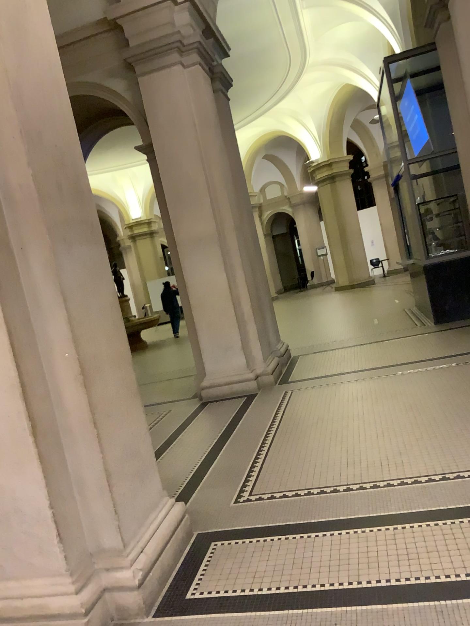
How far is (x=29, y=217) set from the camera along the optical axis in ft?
7.65

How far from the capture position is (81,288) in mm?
2531

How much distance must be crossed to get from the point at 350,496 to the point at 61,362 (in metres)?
1.80

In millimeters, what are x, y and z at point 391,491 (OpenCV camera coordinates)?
(896, 1053, 2961)

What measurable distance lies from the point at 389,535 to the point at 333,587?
0.45m

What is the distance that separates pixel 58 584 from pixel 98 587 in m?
0.17

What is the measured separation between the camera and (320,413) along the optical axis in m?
4.73

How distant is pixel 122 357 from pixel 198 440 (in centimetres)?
216

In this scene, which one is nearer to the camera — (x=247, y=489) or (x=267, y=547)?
(x=267, y=547)

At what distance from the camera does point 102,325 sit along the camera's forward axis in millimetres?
2652

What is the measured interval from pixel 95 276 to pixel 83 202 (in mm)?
379

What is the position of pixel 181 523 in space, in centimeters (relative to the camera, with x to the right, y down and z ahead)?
(-30, 122, 293)

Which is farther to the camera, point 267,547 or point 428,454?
point 428,454

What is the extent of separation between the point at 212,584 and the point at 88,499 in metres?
0.71

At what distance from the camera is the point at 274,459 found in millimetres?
3854

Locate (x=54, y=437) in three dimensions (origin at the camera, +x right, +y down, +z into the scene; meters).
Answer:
(-0.81, 0.59, 2.35)

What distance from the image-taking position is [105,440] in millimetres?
2475

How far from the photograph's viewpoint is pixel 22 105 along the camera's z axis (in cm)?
240

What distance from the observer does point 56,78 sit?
105 inches

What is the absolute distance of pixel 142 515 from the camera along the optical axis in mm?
2529
